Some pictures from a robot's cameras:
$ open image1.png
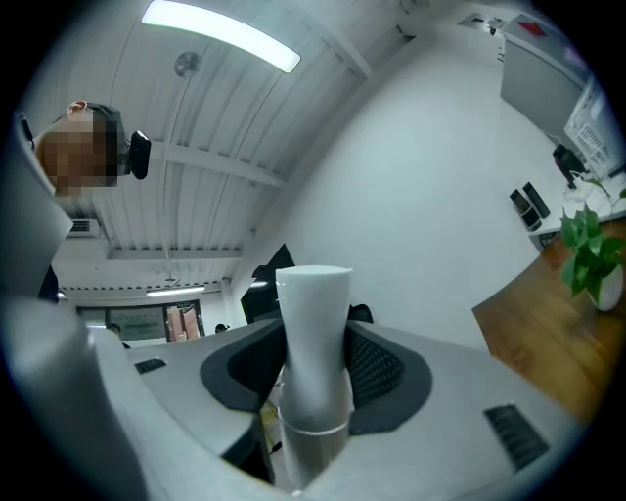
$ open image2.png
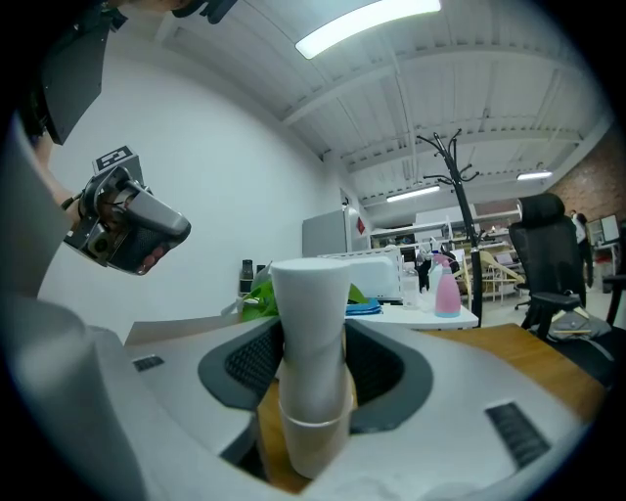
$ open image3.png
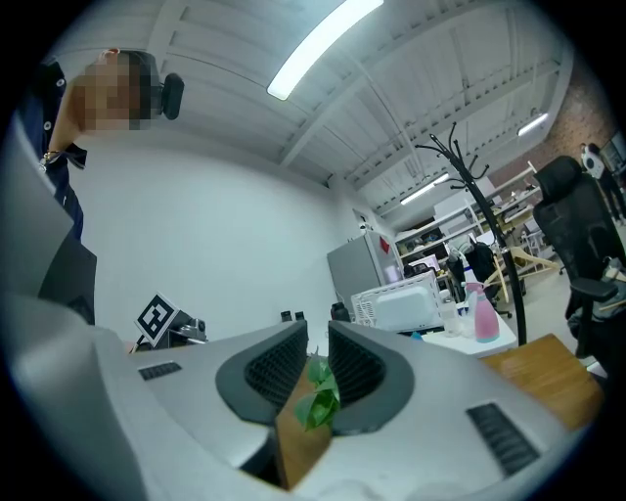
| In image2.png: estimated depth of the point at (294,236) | 1.4 meters. |
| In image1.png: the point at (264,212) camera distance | 2.2 meters. |
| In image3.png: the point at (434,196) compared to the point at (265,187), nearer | The point at (265,187). |
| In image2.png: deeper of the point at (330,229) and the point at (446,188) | The point at (446,188). |
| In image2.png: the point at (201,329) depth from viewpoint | 0.4 meters. |
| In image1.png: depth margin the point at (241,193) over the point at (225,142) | 0.6 meters. |
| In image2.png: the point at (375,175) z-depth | 2.6 meters. |
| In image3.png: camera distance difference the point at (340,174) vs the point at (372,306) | 1.5 meters. |
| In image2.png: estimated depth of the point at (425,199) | 2.9 meters. |
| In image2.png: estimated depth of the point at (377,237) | 3.5 meters. |
